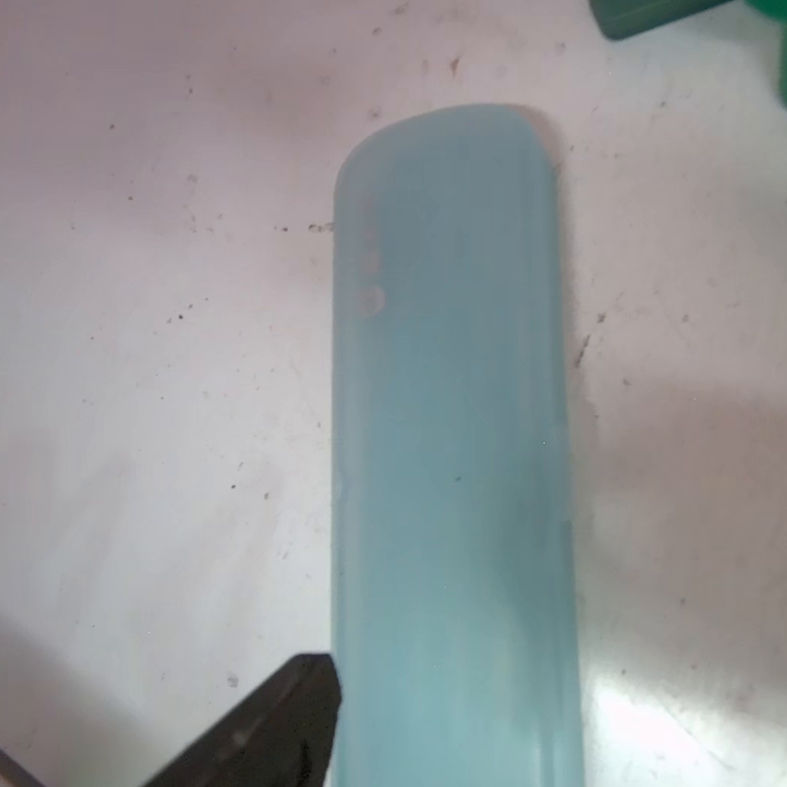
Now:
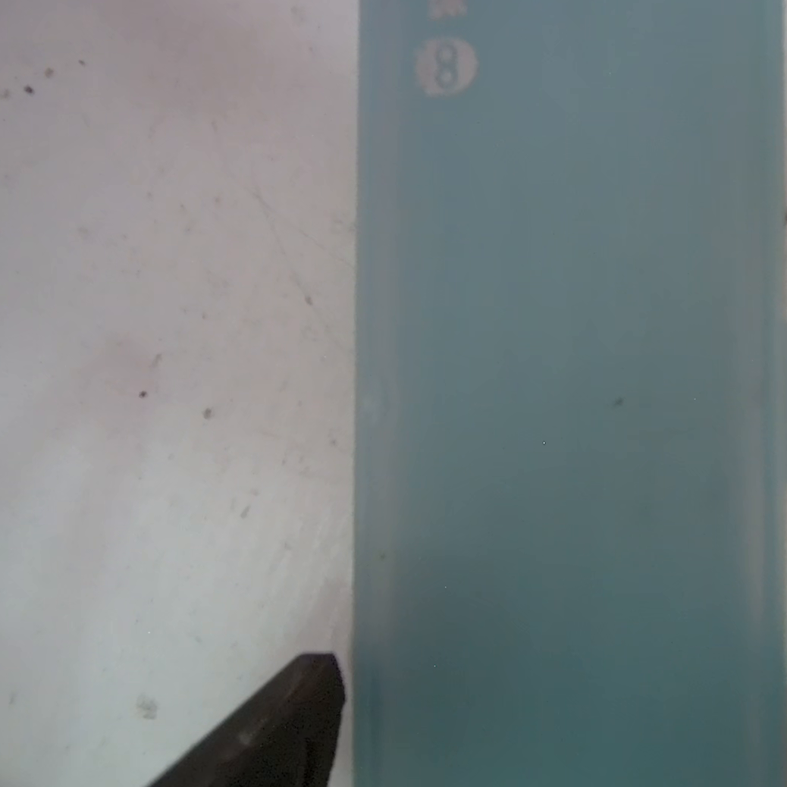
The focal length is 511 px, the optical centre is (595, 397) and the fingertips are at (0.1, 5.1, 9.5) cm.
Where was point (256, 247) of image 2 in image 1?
[291, 396]
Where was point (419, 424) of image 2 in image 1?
[368, 497]
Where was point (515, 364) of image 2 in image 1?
[417, 459]
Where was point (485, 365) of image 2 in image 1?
[401, 461]
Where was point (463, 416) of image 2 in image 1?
[390, 491]
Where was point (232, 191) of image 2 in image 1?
[280, 365]
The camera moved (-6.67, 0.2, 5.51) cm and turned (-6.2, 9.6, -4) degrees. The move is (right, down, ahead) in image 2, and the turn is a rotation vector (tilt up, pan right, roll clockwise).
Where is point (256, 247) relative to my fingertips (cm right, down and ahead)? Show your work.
In image 1: (291, 396)
Lens distortion: small
With the camera's turn undone = (291, 396) rotated by (6.2, -9.6, 4) degrees = (160, 309)
Parallax in x = 160 − 256 = -96 px
Pixels from centre = 160 − 595 = -435 px
Depth = (focal length × move right − pixels from centre × move ahead) ÷ parallax = (511 × (-6.67) − (-435) × 5.51) ÷ (-96) = (-3408.37 − (-2396.85)) ÷ (-96) = -1011.52 ÷ (-96) = 10.5 cm
Right of the camera ≈ -7.0 cm
Down from the camera ≈ -2.9 cm
From the fingertips = (right, down, depth) − fingertips = (-7.0, -2.9, 10.5) − (0.1, 5.1, 9.5) = (-7.1, -8.0, 1.0) cm
Would the fingertips close on that exact spot? no
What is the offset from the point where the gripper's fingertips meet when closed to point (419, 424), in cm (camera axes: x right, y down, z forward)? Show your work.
In image 1: (368, 497)
Lens distortion: small
With the camera's turn undone = (368, 497) rotated by (6.2, -9.6, 4) degrees = (255, 427)
Parallax in x = 255 − 419 = -164 px
Pixels from centre = 255 − 595 = -340 px
Depth = (focal length × move right − pixels from centre × move ahead) ÷ parallax = (511 × (-6.67) − (-340) × 5.51) ÷ (-164) = (-3408.37 − (-1873.4)) ÷ (-164) = -1534.97 ÷ (-164) = 9.4 cm
Right of the camera = (x − centre x) × depth ÷ focal length = (419 − 595) × 9.4 ÷ 511 = -3.2 cm
Down from the camera = (y − centre y) × depth ÷ focal length = (424 − 397) × 9.4 ÷ 511 = 0.5 cm
From the fingertips = (right, down, depth) − fingertips = (-3.2, 0.5, 9.4) − (0.1, 5.1, 9.5) = (-3.3, -4.6, -0.1) cm
Would the fingertips close on that exact spot? no
